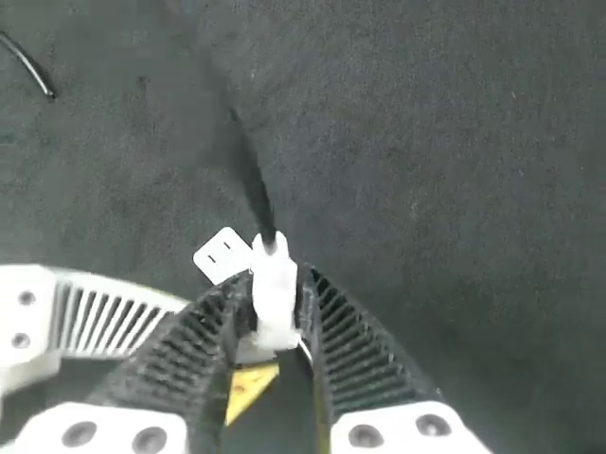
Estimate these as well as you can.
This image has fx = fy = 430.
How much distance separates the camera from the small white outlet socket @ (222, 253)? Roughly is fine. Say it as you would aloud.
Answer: Twenty-seven centimetres.
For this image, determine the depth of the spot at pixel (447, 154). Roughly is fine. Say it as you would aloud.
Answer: Twenty-nine centimetres.
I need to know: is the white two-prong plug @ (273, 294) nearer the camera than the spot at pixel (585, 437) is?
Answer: Yes.
